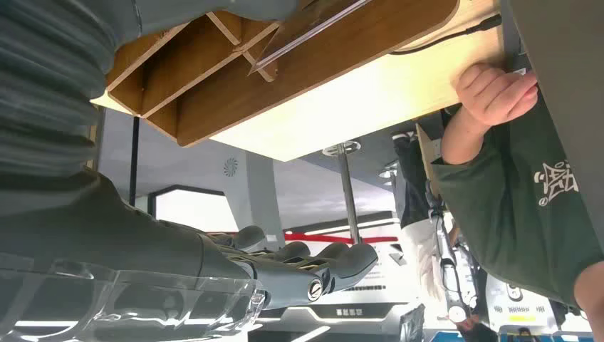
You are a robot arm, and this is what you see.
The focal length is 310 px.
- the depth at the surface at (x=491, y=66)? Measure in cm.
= 40.0
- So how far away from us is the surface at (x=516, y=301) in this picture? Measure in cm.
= 137.6
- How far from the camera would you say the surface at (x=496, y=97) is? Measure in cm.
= 38.9
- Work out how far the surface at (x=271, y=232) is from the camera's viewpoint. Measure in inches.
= 51.0
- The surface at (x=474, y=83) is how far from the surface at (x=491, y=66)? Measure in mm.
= 32
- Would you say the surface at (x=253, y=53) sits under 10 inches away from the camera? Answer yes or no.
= Yes
